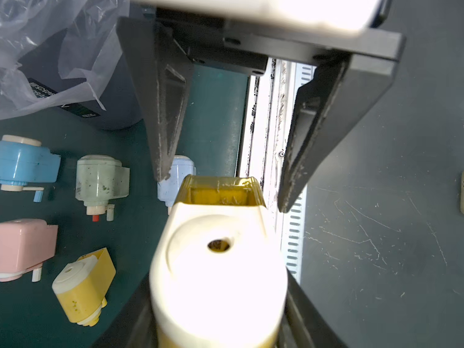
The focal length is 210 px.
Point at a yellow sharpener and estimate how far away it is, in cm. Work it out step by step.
Pixel: (81, 285)
Opposite edges: (75, 261), (100, 309)
Size in the image = √((100 - 75)² + (309 - 261)²) = 54 px
Actual size ≈ 7.5 cm
Depth = focal length · actual size / size in the image = 210 · 7.5 / 54 = 29.2 cm
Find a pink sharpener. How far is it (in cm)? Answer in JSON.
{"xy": [21, 240], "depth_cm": 30.0}
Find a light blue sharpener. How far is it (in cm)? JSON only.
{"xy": [23, 163], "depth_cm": 31.8}
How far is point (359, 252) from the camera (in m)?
0.369
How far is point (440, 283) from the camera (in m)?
0.363
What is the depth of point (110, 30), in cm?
19.6
